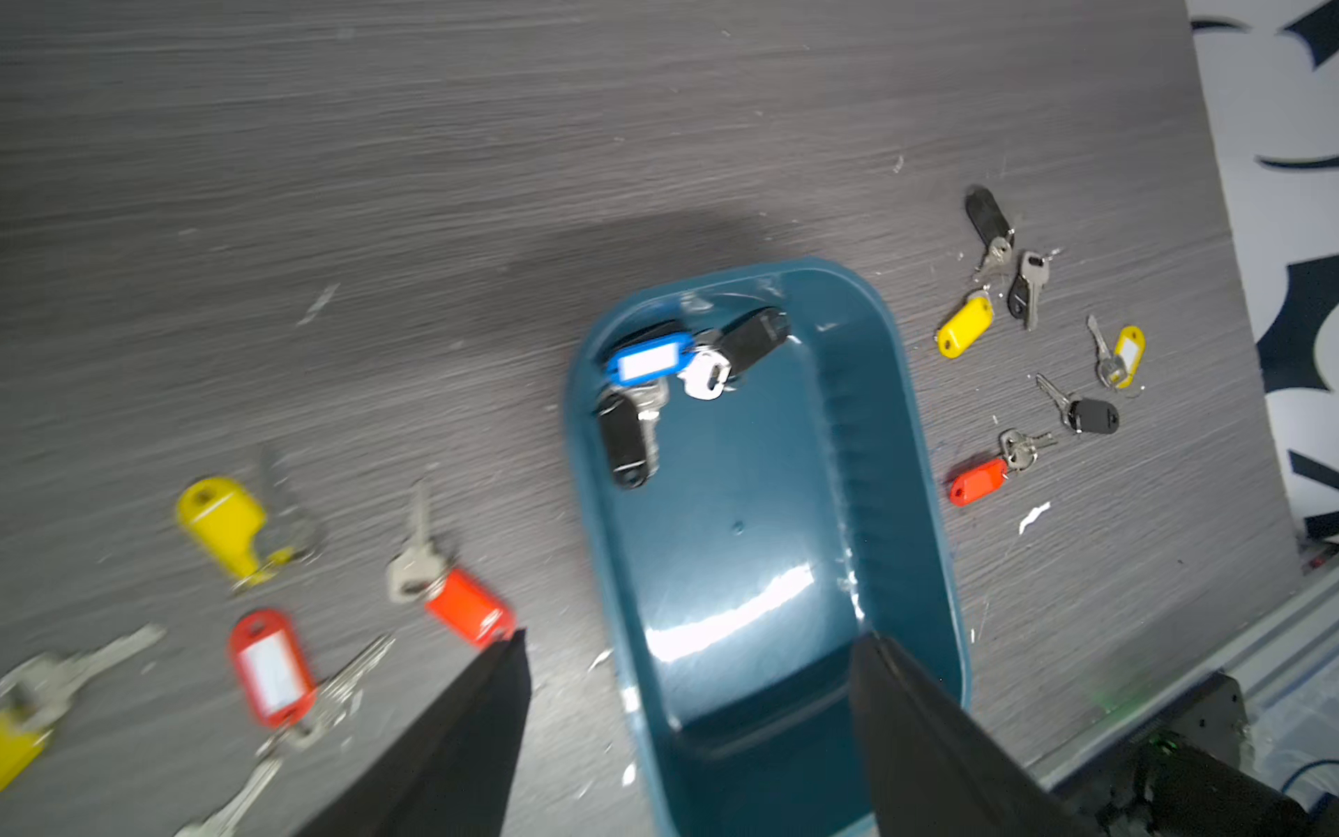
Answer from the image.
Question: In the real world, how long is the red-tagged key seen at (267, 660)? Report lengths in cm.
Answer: ~4.9 cm

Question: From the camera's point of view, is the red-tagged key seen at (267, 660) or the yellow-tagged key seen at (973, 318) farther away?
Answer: The yellow-tagged key

